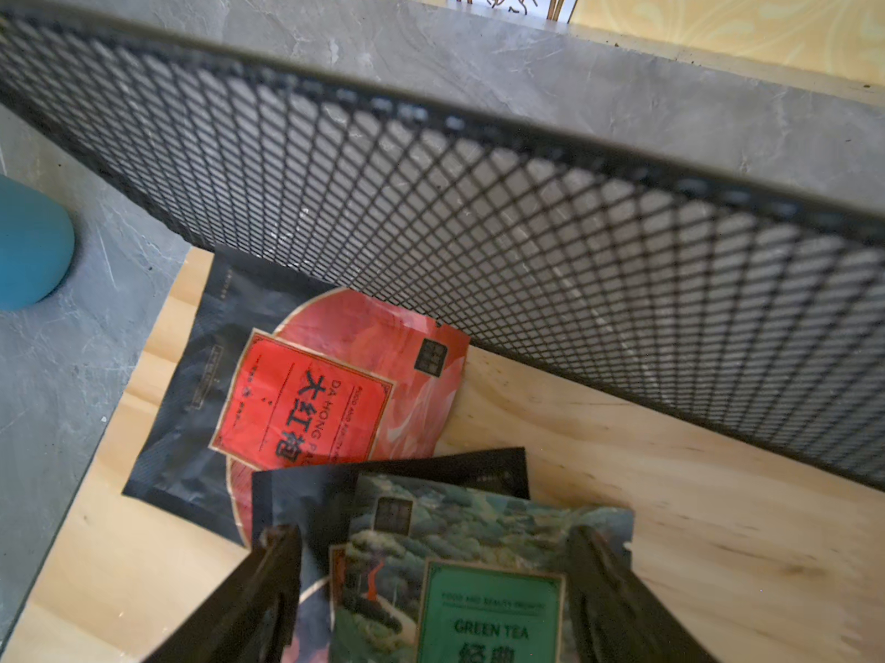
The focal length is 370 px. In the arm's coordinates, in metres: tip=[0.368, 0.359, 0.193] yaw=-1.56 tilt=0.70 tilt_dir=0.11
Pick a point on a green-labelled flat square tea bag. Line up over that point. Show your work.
Green-labelled flat square tea bag: at (492, 579)
Where the gripper would land: (429, 544)
Offset right in the image ~ 0.016 m
Offset up in the image ~ -0.007 m
Image right, in the arm's axes = (cos(yaw), sin(yaw)) = (cos(-1.56), sin(-1.56)) = (0.011, -1.000)
Image up, in the arm's axes = (-sin(yaw), cos(yaw)) = (1.000, 0.011)
Move = offset right * image right + offset up * image up = 0.016 * (0.011, -1.000) + (-0.007) * (1.000, 0.011) = (-0.007, -0.016) m
Target = tip + move = (0.368, 0.359) + (-0.007, -0.016) = (0.361, 0.343) m
Distance to move = sqrt((-0.007)**2 + (-0.016)**2) = 0.017 m
Lined up before moving (within 0.02 m)? 0.017 < 0.02, so yes
